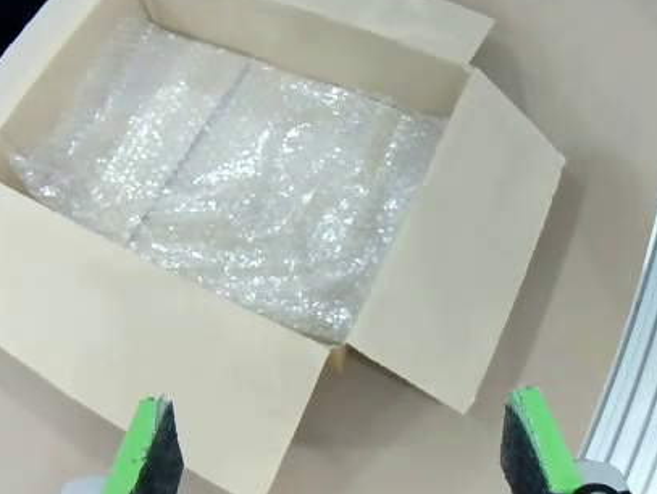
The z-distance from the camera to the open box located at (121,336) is 41cm.
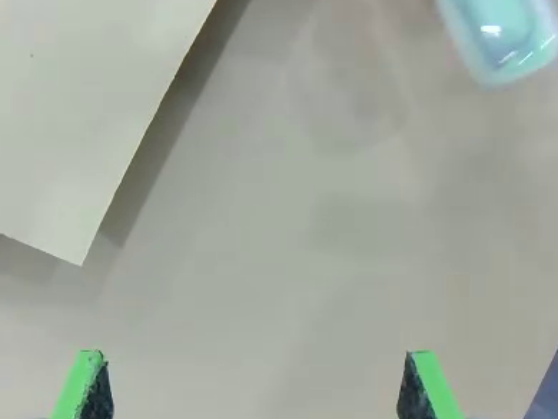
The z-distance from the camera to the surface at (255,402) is 35cm.
